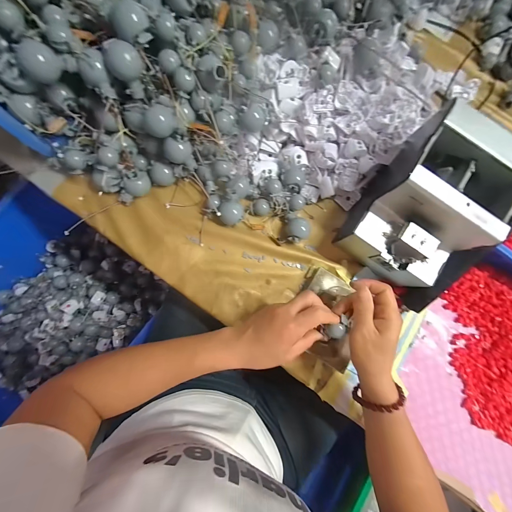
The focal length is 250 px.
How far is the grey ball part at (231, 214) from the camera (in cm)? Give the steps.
Opposite edges: (231, 199), (231, 226)
Real size: about 4.0 cm
Size in the image = 226 - 199 = 27 px
Depth = focal length * real size / size in the image = 250 * 4.0 / 27 = 37.0 cm
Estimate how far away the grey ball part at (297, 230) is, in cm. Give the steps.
Opposite edges: (284, 229), (310, 229)
Real size: about 4.0 cm
Size in the image = 310 - 284 = 26 px
Depth = focal length * real size / size in the image = 250 * 4.0 / 26 = 38.5 cm
